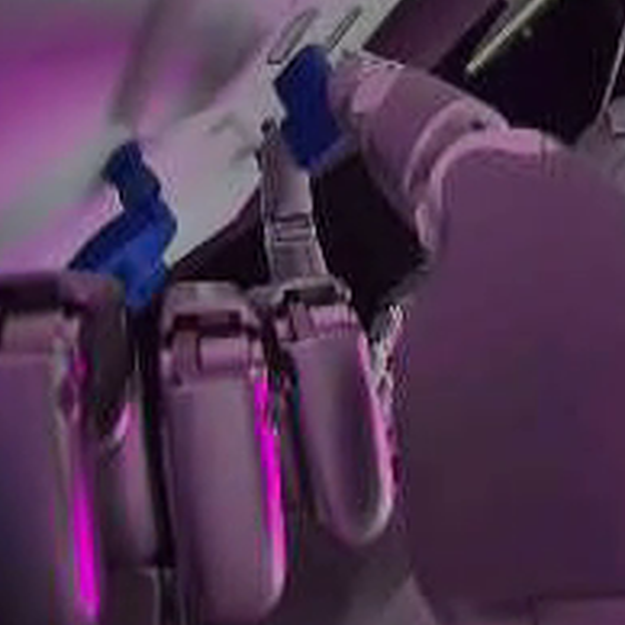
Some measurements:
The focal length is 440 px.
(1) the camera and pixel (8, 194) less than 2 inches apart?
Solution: No.
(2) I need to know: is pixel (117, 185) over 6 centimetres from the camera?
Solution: Yes.
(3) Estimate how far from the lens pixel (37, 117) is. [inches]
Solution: 3.4 inches.
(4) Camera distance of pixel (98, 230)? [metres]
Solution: 0.163 metres.
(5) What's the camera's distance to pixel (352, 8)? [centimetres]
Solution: 16.6 centimetres.
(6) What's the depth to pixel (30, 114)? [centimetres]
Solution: 8.4 centimetres.
